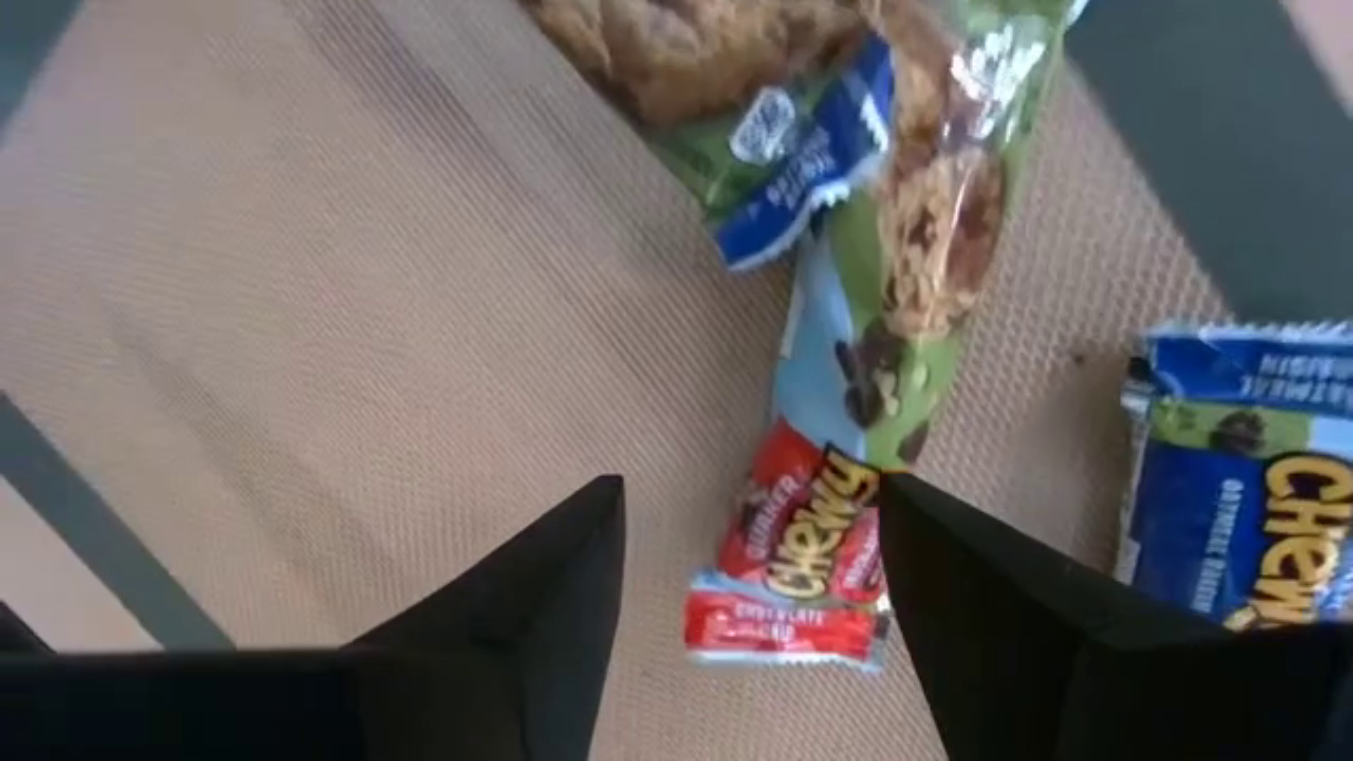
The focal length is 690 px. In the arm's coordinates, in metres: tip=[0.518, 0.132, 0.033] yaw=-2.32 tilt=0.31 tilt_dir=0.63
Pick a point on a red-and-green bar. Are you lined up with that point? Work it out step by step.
Red-and-green bar: at (814, 561)
Where the gripper would land: (772, 463)
Error right in the image ≈ 0.009 m
Error up in the image ≈ -0.018 m
Image right, in the arm's axes = (cos(yaw), sin(yaw)) = (cos(-2.32), sin(-2.32)) = (-0.681, -0.732)
Image up, in the arm's axes = (-sin(yaw), cos(yaw)) = (0.732, -0.681)
Move = error right × image right + error up × image up = 0.009 × (-0.681, -0.732) + (-0.018) × (0.732, -0.681) = (-0.019, 0.006) m
Target = tip + move = (0.518, 0.132) + (-0.019, 0.006) = (0.499, 0.138) m
Length of the move = √((-0.019)² + 0.006²) = 0.01992 m
Lined up (within 0.02 m)? 0.01992 < 0.02, so yes
